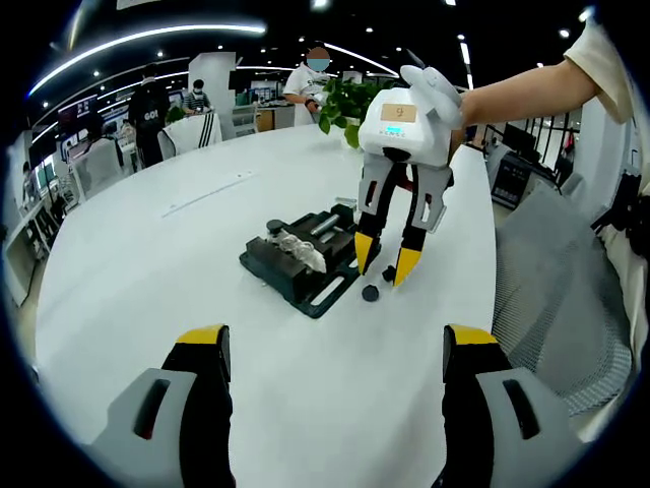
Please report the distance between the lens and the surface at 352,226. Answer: 30.7 centimetres
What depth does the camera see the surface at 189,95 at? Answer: 255.9 centimetres
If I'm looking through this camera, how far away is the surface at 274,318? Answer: 20.2 centimetres
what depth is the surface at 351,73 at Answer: 478.8 centimetres
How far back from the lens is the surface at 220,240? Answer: 30.0 centimetres
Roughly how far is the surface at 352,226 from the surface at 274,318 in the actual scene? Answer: 16.9 centimetres
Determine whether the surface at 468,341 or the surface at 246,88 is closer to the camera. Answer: the surface at 468,341
